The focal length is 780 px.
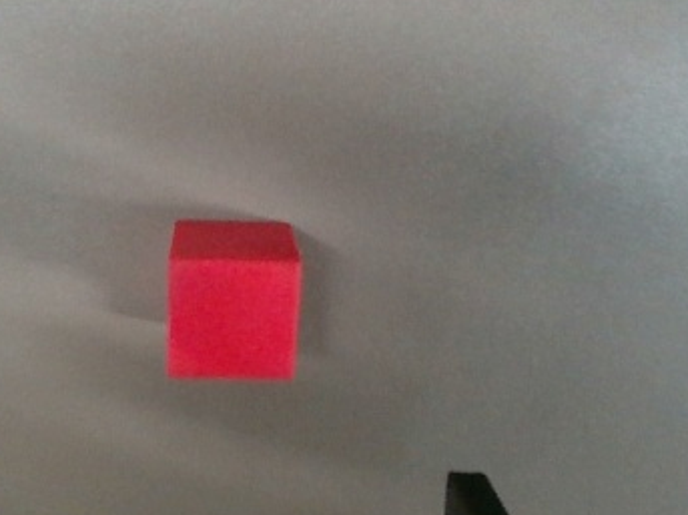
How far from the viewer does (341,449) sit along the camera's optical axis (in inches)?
10.19

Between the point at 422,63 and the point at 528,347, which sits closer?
the point at 422,63

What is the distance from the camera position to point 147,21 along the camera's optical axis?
20.6 cm

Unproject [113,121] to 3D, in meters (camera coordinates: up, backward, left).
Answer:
(0.039, -0.214, 0.065)

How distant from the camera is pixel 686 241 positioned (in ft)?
0.819

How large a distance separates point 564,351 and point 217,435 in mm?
115

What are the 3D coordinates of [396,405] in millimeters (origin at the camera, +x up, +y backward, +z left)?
(-48, -256, -16)

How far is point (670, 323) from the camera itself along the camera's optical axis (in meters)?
0.259

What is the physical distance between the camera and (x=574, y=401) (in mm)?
264

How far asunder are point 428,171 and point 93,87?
9.9 cm

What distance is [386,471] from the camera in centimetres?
26.4

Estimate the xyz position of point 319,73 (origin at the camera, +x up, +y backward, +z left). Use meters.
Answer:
(0.052, -0.218, 0.007)

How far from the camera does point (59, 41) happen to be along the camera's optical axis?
0.205 metres

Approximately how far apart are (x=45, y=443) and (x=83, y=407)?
18 millimetres

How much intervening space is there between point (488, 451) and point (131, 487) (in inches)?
4.67

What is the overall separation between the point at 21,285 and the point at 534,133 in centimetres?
15.9

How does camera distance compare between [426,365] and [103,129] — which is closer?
[103,129]

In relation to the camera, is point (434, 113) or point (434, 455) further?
point (434, 455)

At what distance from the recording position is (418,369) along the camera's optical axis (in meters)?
0.253

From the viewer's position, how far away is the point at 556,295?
0.250 metres
